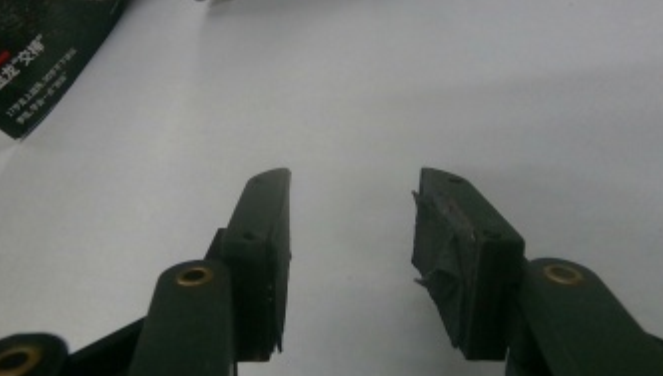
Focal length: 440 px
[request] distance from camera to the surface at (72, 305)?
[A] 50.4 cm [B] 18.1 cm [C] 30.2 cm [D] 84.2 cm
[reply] B
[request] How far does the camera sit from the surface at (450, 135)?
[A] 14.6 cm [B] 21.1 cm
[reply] A
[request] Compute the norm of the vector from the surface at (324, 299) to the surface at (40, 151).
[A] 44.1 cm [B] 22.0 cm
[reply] B
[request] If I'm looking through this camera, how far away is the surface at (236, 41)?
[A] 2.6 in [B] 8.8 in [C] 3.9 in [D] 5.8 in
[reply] B
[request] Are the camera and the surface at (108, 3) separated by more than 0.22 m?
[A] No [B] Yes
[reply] B
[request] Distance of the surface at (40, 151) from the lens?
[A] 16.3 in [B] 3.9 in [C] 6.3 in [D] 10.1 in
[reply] D
